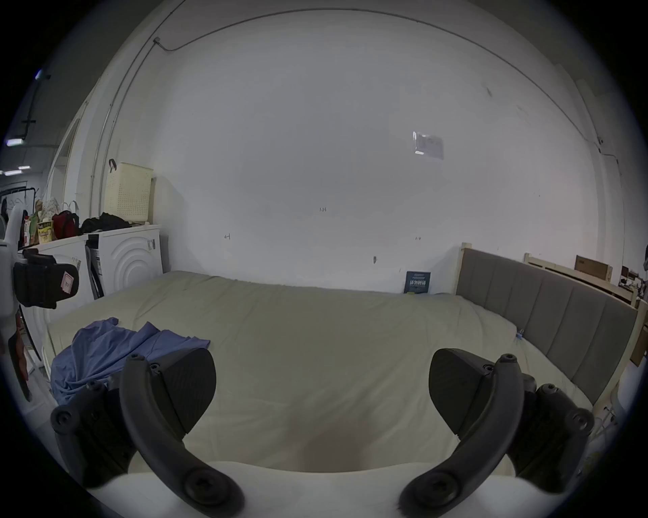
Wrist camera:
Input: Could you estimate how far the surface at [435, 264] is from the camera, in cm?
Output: The depth is 113.6 centimeters.
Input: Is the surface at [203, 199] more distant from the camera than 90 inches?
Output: No
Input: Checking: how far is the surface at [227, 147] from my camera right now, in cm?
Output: Looks like 109.3 centimeters.
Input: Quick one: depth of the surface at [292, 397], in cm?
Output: Approximately 35.5 centimeters.
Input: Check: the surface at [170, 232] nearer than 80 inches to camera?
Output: Yes
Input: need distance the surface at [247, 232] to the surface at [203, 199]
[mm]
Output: 456 millimeters or so.
